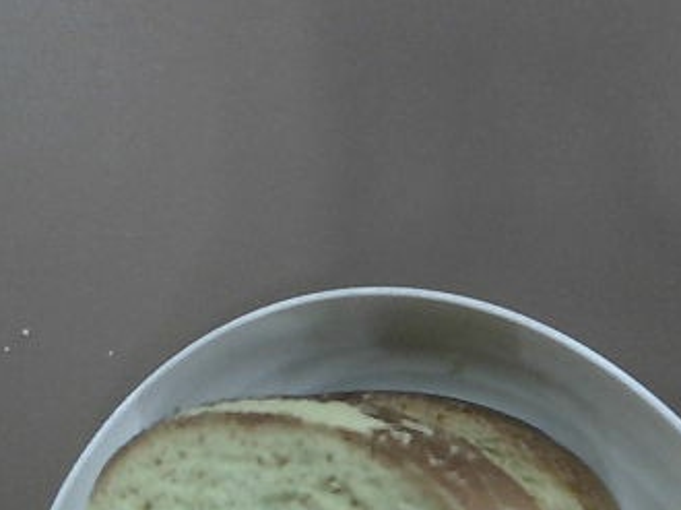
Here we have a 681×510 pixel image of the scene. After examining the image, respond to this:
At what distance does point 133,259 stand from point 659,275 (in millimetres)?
157

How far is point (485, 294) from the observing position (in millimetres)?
240

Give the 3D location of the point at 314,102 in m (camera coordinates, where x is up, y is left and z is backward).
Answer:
(0.044, 0.007, -0.273)

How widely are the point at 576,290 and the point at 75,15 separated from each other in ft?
0.640

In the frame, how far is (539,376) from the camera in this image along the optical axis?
0.211 meters

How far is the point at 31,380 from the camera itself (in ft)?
1.003

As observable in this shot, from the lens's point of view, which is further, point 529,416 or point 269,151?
point 269,151

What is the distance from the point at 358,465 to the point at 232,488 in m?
0.025

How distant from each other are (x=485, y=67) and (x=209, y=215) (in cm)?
9.3

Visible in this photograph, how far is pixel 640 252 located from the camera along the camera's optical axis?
22.3cm

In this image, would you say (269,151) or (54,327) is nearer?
(269,151)

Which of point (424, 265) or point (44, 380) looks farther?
point (44, 380)

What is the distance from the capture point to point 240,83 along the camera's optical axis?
0.939 ft

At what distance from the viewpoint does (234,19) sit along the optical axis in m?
0.291

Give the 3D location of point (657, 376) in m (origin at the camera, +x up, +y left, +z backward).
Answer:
(-0.028, -0.073, -0.217)

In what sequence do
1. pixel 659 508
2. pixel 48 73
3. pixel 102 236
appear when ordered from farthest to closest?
1. pixel 48 73
2. pixel 102 236
3. pixel 659 508

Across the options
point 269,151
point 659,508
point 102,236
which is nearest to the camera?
point 659,508

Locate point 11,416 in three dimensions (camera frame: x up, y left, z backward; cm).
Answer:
(-5.0, 10.3, -30.8)

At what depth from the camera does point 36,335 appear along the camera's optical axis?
308 mm

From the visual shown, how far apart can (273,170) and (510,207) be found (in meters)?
0.073

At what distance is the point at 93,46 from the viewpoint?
31.6cm

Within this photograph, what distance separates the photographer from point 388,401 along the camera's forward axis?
0.737ft

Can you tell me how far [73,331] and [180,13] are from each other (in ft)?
0.344
